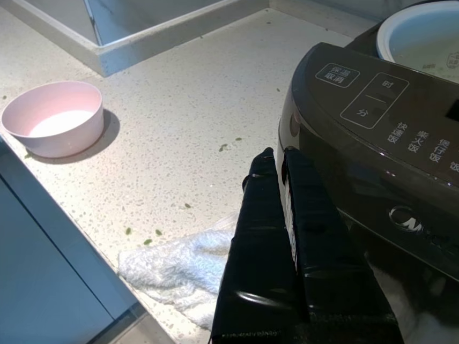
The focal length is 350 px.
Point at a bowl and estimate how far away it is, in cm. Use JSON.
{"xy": [52, 118], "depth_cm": 47.8}
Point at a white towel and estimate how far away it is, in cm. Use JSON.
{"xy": [173, 270], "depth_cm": 30.0}
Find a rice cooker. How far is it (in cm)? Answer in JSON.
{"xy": [440, 121], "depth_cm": 16.7}
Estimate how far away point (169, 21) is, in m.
0.615
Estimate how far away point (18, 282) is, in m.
0.684
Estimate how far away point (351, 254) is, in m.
0.083
